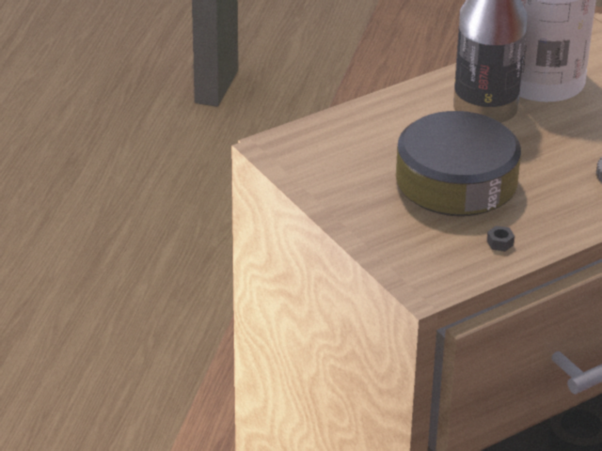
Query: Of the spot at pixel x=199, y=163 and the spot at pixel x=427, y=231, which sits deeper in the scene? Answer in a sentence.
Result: The spot at pixel x=199, y=163 is further.
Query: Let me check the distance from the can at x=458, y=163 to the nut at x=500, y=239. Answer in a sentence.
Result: The distance is about 0.06 metres.
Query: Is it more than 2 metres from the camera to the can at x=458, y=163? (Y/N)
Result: N
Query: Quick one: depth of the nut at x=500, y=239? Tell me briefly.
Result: 1.23 metres or so.
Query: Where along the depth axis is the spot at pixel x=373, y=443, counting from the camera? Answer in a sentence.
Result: That's 1.29 metres.
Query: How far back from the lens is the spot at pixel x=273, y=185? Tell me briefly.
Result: Looks like 1.29 metres.
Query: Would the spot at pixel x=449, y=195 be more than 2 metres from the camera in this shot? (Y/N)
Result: N
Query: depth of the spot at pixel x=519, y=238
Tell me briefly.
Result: Looks like 1.25 metres.
